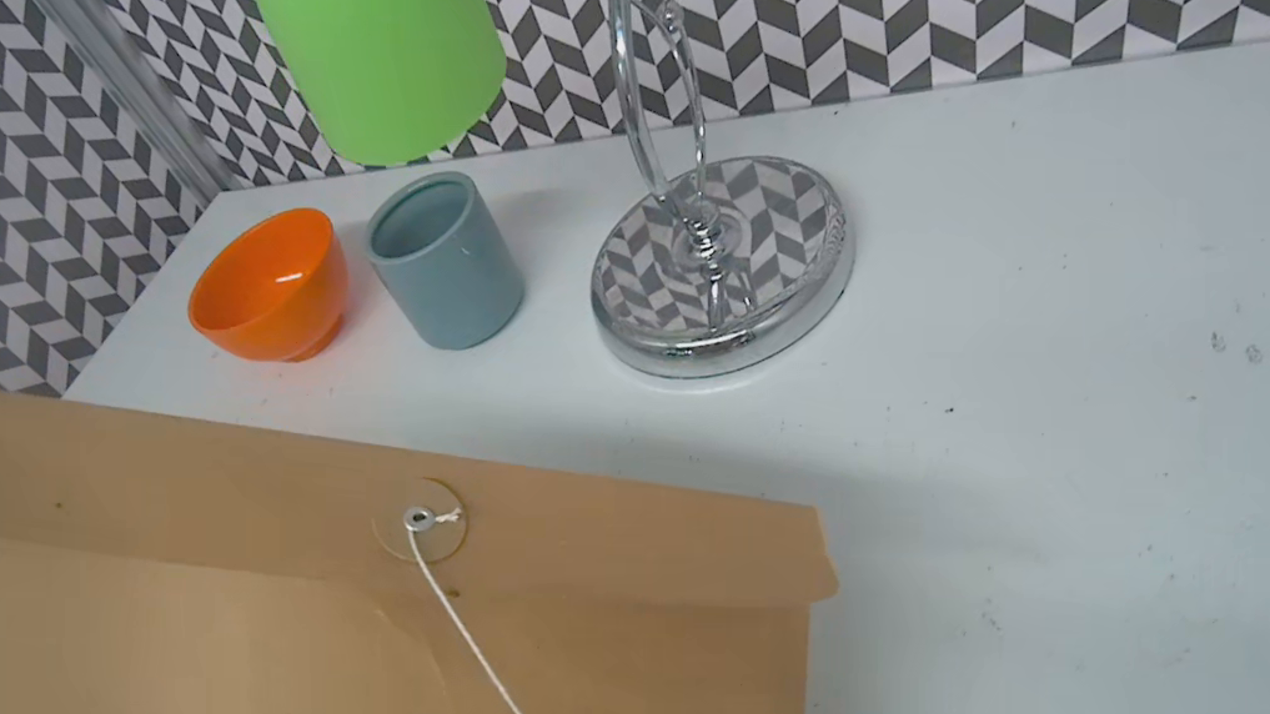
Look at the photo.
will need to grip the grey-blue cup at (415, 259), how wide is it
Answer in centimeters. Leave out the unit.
7.1
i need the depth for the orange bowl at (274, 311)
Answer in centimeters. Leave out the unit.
53.2
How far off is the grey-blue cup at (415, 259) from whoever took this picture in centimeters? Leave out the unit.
46.6
